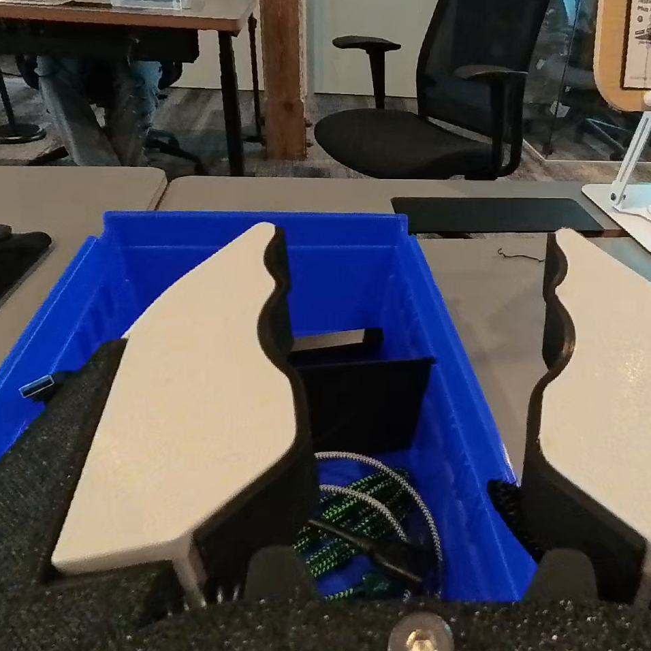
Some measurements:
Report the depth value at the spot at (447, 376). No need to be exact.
Approx. 12 inches.
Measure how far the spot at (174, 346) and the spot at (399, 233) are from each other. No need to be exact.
Approx. 13 inches.
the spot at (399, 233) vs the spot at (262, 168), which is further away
The spot at (262, 168).
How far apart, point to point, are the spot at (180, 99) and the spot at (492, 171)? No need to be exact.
Approx. 107 inches.
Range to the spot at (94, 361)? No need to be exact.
Approx. 4 inches.
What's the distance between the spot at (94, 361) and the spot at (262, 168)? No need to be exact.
Approx. 104 inches.
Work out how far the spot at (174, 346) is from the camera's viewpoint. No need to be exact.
Approx. 4 inches.
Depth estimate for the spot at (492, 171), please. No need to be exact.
Approx. 61 inches.
